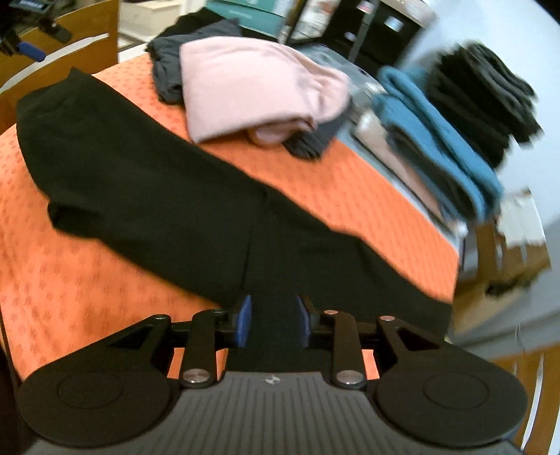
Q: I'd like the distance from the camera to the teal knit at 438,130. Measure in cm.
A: Approx. 35.1 cm.
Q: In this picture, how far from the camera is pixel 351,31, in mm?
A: Approx. 670 mm.
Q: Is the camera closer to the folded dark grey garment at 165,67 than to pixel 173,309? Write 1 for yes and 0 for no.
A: 0
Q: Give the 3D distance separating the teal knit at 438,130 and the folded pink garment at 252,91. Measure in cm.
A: Approx. 31.0 cm.
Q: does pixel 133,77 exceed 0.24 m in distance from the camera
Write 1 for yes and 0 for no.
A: 1
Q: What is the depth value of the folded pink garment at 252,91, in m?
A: Approx. 0.304 m.
